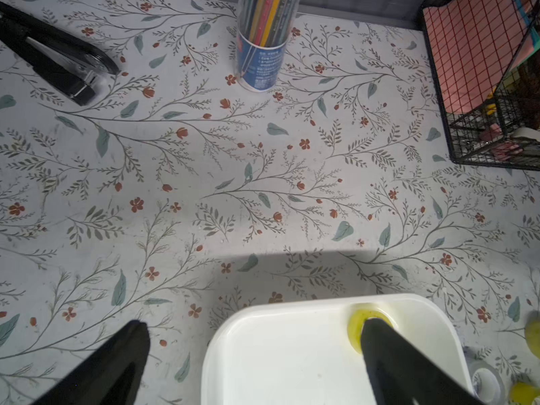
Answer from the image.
Q: After mirroring the image left-to-right, would the roll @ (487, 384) sit to the right or left of the black stapler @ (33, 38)?
A: Left
Q: To approach the black stapler from its side facing away from the gripper, should you come in from the right or left, in the camera's view?
A: Left
Q: With scissors working up from the picture's bottom, which of the black stapler or the roll do they reach first?
A: The roll
Q: To group a napkin with the roll, which side of the photo, left or right, should it be placed on?
A: Right
Q: Scanning upward from the bottom edge of the image, which of the roll or the black stapler do you hit first?
A: The roll
